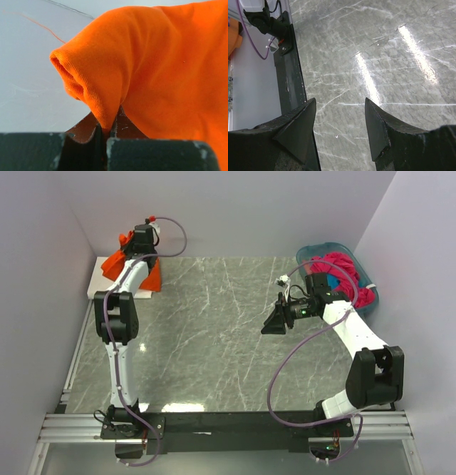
Query: Next: the orange t-shirt at (x=176, y=73) or the spot at (x=6, y=44), which is closer to the camera?
Result: The orange t-shirt at (x=176, y=73).
Query: Camera distance of the spot at (x=105, y=95)? A rough figure will do.
Result: Roughly 0.10 m.
Query: how far apart the orange t-shirt at (x=176, y=73) and the spot at (x=105, y=95)
A rough figure will do.
Result: Roughly 0.11 m.
Query: Quick sanity check: the spot at (x=140, y=50) more than 0.2 m out from the camera?
Result: No.
